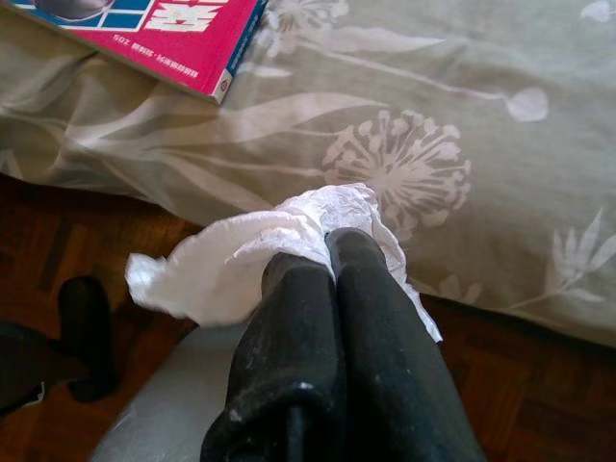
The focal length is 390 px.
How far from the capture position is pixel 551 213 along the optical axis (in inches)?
9.25

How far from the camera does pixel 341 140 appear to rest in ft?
0.740

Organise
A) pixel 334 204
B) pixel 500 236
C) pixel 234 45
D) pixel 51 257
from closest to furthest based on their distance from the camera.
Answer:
pixel 334 204
pixel 234 45
pixel 500 236
pixel 51 257

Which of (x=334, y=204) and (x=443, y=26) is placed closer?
(x=334, y=204)

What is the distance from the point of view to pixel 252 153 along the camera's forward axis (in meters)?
0.229

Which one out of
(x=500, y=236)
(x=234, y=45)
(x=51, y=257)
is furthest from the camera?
(x=51, y=257)

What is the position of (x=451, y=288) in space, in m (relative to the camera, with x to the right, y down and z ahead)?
(0.105, 0.040, 0.267)

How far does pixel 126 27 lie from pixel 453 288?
253 millimetres

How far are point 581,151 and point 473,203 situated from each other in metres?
0.069

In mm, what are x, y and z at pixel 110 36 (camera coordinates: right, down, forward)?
(-98, -101, 200)

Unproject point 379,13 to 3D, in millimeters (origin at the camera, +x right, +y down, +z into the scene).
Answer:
(45, -123, 217)

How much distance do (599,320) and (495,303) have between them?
6.1 cm

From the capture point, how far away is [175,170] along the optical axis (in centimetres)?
24.4

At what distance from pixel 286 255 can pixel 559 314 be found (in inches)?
9.95

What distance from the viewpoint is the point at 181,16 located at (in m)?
0.203

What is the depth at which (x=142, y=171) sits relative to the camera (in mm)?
245

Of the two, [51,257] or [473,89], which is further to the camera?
[51,257]

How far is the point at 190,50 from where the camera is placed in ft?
0.665

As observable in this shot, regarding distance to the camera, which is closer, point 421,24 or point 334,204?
point 334,204

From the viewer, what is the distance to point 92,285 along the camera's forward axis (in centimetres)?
65.6

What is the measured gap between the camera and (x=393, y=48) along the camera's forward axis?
21.9 centimetres

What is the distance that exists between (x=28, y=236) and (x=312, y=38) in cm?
66.0
